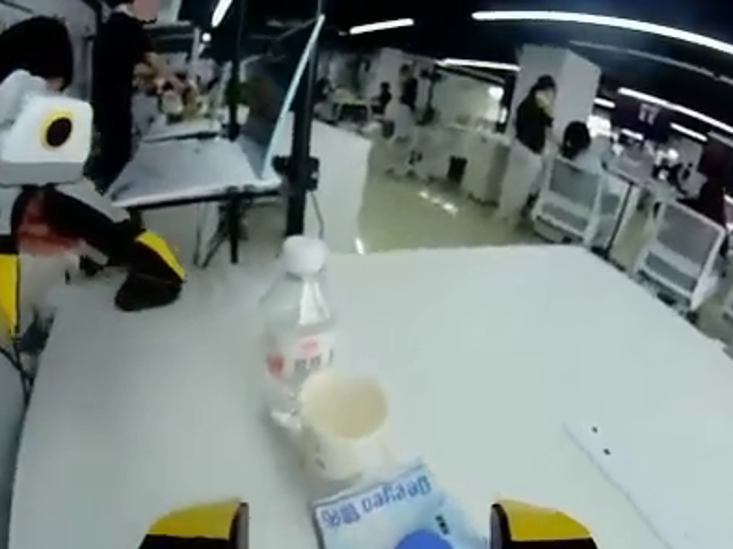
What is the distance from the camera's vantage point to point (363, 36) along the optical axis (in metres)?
4.89

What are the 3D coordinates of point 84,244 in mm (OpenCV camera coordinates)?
(-211, -30, 241)

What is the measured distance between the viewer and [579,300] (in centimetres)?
69.0

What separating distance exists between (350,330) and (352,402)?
0.720 feet

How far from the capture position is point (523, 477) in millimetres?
319

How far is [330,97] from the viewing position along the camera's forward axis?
5.08 meters

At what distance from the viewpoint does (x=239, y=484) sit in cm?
27.9

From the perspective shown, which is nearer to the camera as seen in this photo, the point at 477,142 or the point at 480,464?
the point at 480,464

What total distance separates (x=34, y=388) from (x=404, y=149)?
16.147 ft

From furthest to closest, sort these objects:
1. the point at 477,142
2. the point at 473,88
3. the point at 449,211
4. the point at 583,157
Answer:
the point at 473,88, the point at 477,142, the point at 449,211, the point at 583,157

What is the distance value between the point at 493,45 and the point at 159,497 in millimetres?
5807

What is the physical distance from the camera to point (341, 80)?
5076mm

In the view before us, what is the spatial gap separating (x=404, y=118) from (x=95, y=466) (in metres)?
5.31

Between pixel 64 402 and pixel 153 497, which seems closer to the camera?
pixel 153 497

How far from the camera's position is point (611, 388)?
45.7 centimetres

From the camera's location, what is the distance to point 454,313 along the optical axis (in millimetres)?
574

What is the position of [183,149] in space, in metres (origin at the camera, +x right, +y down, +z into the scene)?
(-0.376, -0.272, 0.732)

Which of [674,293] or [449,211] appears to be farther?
[449,211]

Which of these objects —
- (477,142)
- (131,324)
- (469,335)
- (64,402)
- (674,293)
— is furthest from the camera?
(477,142)

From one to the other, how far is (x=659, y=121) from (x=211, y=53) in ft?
15.47

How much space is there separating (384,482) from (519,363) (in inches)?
11.10

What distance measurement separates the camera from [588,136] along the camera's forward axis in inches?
91.71

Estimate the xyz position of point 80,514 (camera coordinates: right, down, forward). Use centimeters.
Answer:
(-23.7, 18.7, 21.3)
